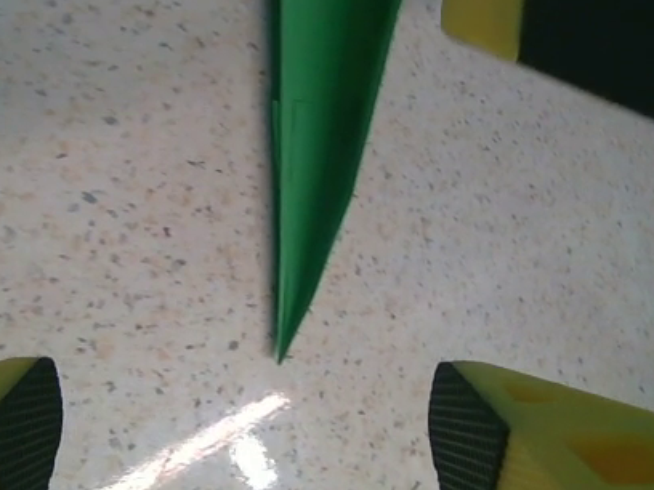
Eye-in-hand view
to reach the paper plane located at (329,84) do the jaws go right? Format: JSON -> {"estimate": true}
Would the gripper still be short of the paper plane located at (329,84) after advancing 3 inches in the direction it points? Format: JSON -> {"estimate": true}
